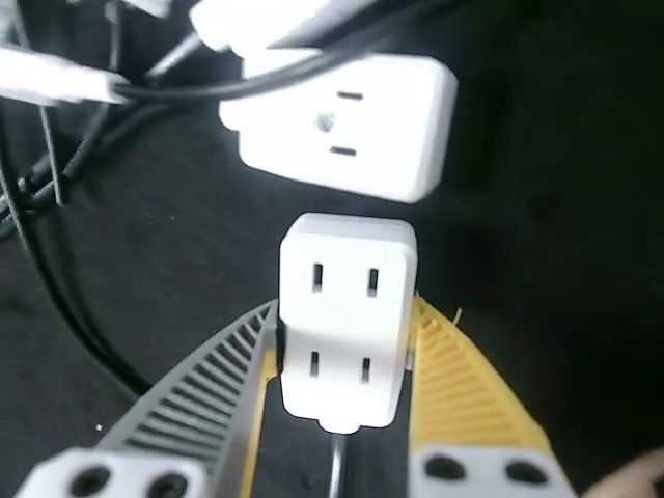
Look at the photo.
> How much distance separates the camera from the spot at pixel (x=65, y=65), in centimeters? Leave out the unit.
13.6
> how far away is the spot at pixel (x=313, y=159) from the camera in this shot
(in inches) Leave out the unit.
4.5
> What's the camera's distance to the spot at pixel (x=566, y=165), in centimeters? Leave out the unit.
11.9
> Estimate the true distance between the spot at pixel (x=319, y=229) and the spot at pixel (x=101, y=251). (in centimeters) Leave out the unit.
9.8
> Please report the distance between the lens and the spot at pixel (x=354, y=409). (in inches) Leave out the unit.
4.7
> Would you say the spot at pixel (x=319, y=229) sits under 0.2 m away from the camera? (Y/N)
Y.
